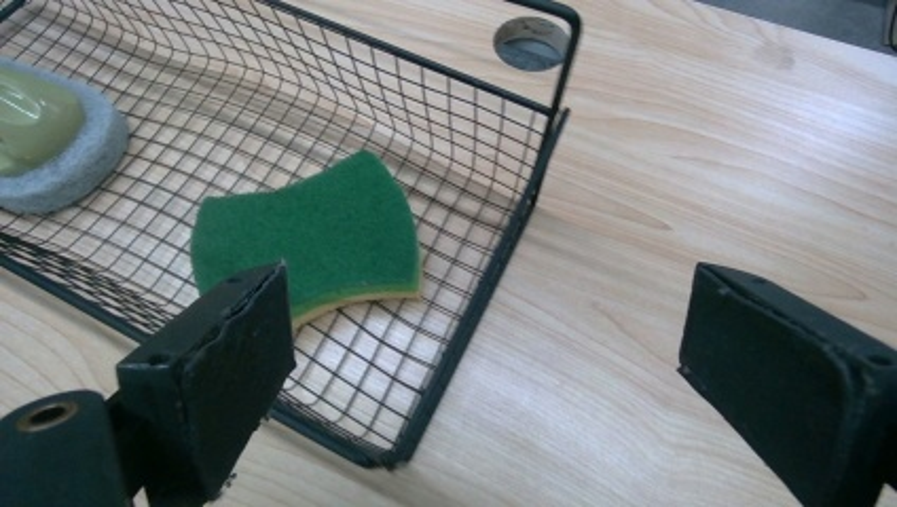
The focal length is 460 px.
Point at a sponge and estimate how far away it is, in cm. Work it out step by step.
Location: (331, 224)
Opposite edges: (196, 273), (411, 218)
Apparent span = √((411 - 196)² + (273 - 218)²) = 222 px
True span ≈ 9.9 cm
Distance = focal length × true span / apparent span = 460 × 9.9 / 222 = 20.5 cm
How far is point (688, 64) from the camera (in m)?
0.291
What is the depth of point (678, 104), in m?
0.278
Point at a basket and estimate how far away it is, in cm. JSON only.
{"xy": [257, 89], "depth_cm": 28.1}
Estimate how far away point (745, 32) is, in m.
0.302
